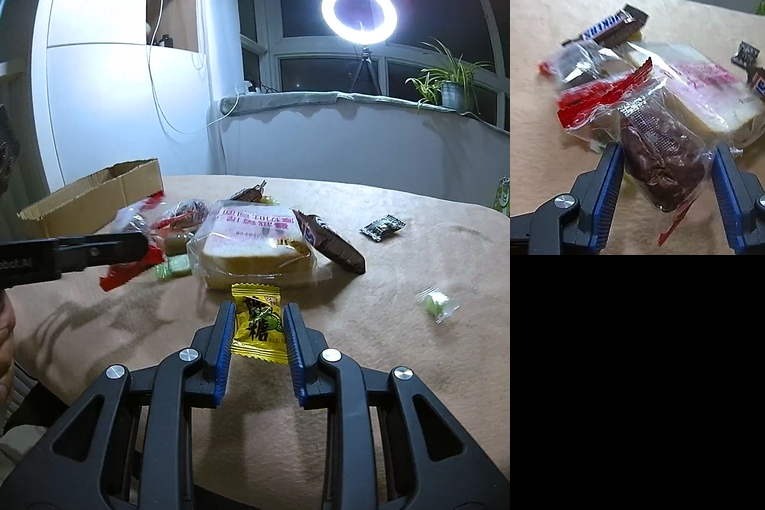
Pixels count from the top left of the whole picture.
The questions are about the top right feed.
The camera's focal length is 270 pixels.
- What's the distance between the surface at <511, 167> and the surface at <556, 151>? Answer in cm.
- ~3.1 cm.
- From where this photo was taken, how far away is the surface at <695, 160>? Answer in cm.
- ~11.4 cm.
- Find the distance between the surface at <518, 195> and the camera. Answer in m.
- ~0.139 m.
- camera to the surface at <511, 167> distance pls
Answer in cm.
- ~14.9 cm.
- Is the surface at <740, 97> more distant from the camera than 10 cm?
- Yes.
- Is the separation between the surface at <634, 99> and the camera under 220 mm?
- Yes.
